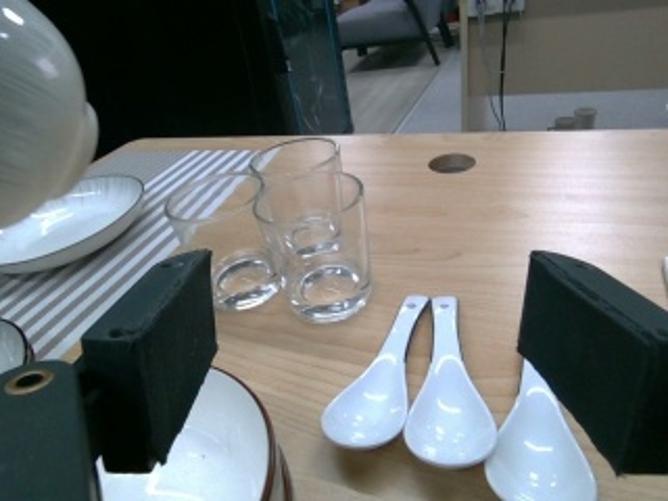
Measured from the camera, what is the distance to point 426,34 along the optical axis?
3.258 meters

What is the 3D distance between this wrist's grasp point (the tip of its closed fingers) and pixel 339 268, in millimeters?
182

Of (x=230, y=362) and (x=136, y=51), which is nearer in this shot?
(x=230, y=362)

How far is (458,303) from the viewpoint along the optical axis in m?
0.313

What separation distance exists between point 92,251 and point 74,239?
7.9 centimetres

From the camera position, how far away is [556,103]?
7.510ft

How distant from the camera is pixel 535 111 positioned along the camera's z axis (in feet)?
7.395

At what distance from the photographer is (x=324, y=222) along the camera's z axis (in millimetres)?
269

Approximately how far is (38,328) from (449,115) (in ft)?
7.683

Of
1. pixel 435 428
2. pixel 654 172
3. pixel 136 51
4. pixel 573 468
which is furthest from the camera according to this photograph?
pixel 136 51

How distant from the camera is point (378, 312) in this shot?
32.0 cm

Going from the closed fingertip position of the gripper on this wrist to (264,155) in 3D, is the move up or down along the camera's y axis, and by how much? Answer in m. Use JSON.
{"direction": "up", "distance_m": 0.086}

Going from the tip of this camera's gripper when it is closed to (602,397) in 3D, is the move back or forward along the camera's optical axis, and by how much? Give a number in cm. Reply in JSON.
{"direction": "back", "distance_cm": 3.9}

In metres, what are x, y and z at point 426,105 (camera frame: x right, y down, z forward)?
(0.534, -0.836, 2.615)

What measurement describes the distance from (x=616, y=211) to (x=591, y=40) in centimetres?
130.3

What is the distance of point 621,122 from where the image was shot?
6.683 ft

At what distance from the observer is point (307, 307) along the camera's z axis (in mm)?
315

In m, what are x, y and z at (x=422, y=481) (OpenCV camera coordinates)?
(0.043, 0.111, 0.218)

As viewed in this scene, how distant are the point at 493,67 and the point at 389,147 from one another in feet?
3.871

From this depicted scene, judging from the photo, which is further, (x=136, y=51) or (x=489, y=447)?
(x=136, y=51)

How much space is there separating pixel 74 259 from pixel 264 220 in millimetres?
258

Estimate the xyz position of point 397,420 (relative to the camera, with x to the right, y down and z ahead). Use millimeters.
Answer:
(32, 86, 229)

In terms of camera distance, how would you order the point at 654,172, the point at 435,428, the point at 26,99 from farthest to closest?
the point at 654,172 > the point at 435,428 > the point at 26,99

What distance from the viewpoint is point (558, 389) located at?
3.37 inches

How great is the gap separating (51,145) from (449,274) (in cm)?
26.2

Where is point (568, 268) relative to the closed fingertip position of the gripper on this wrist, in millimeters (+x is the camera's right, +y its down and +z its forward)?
(37, -3, -26)

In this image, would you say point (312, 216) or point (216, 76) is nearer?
point (312, 216)
